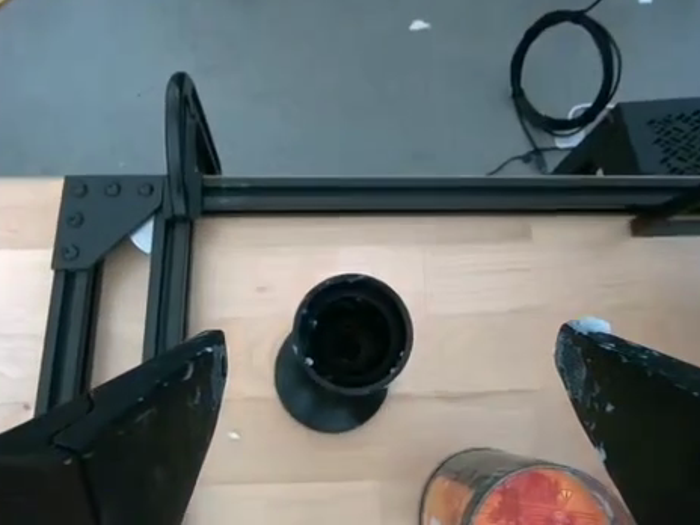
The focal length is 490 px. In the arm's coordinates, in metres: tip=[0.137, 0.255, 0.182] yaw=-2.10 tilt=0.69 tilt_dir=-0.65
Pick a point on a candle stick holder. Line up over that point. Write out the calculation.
Candle stick holder: pixel (343, 349)
Going straight down, the gripper lands at: (367, 362)
Gap right in the image ~ -0.006 m
Gap up in the image ~ 0.007 m
Image right, in the arm's axes = (cos(yaw), sin(yaw)) = (cos(-2.10), sin(-2.10)) = (-0.505, -0.863)
Image up, in the arm's axes = (-sin(yaw), cos(yaw)) = (0.863, -0.505)
Move = gap right * image right + gap up * image up = -0.006 * (-0.505, -0.863) + 0.007 * (0.863, -0.505) = (0.009, 0.002) m
Goal = tip + move = (0.137, 0.255) + (0.009, 0.002) = (0.146, 0.257) m
Distance to move = sqrt(0.009**2 + 0.002**2) = 0.009 m
Already lined up (within 0.02 m)? 0.009 < 0.02, so yes
